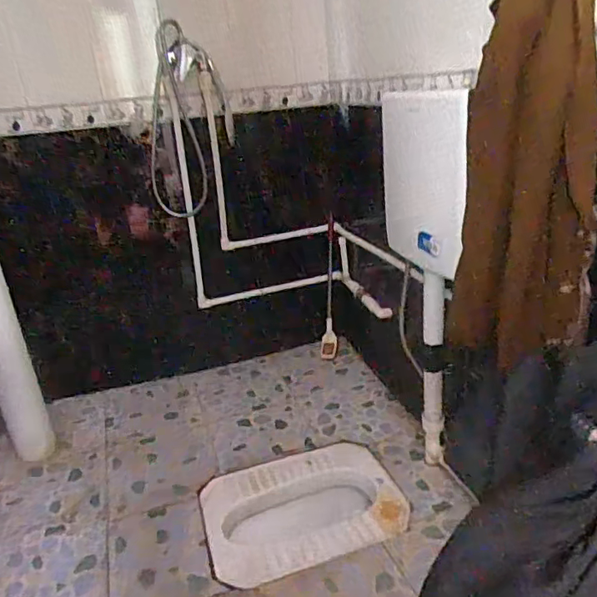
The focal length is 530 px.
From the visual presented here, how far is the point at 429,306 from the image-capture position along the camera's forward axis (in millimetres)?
1216

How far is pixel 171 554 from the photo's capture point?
3.799ft

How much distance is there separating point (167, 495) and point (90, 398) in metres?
0.41

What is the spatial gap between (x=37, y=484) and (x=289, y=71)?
129.0 cm

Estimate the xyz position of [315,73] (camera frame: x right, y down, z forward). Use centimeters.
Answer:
(5.0, -65.7, 154.7)

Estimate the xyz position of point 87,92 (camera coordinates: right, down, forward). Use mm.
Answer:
(-534, -524, 1343)

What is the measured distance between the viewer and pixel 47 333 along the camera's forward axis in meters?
1.45

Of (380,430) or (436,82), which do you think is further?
(380,430)

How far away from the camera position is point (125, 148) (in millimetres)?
1450

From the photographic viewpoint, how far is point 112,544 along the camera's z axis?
1.18 m

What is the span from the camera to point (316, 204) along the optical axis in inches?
67.59

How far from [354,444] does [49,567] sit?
77.6 centimetres

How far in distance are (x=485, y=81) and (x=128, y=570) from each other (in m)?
1.15

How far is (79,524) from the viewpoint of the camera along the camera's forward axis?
1.22m

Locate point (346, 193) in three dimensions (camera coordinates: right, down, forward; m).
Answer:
(0.155, -0.340, 1.707)

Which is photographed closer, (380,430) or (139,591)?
(139,591)

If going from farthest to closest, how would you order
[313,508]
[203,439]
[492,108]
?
[203,439]
[313,508]
[492,108]

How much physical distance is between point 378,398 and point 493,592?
836 mm

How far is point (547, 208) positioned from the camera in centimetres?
79.9

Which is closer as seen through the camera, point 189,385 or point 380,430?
point 380,430

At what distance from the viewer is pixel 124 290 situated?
162.7 cm

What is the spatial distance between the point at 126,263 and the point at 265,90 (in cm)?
66.1

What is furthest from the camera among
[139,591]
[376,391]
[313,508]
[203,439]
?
[376,391]
